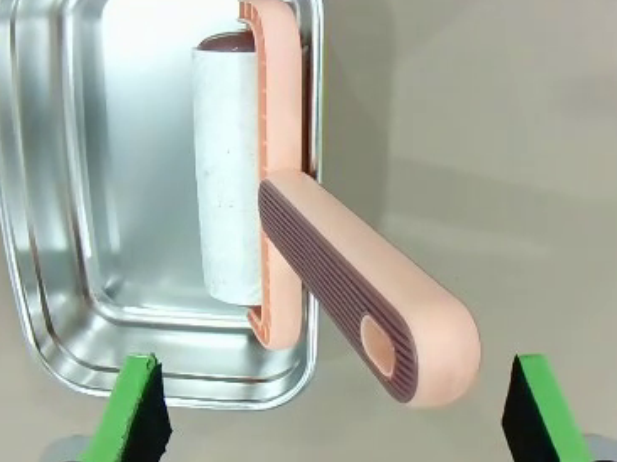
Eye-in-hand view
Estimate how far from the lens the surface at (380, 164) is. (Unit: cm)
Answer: around 26.4 cm
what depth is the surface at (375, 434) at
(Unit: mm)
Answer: around 318 mm
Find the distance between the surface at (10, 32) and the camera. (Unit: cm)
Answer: around 20.7 cm
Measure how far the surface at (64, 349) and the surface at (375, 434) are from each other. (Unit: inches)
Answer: around 6.6 in
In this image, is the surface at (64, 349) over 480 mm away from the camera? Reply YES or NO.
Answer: NO
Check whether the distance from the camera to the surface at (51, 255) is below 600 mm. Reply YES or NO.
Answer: YES
